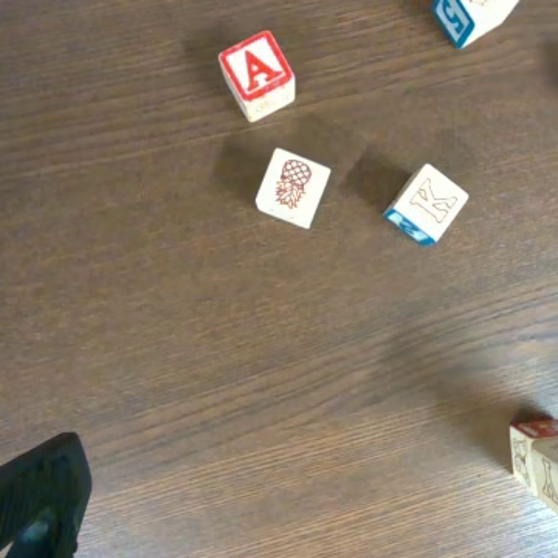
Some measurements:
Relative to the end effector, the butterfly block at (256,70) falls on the left.
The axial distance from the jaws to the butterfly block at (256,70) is 8.3 in.
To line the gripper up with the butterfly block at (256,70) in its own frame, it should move 1.7 in to the left and 2.2 in up.
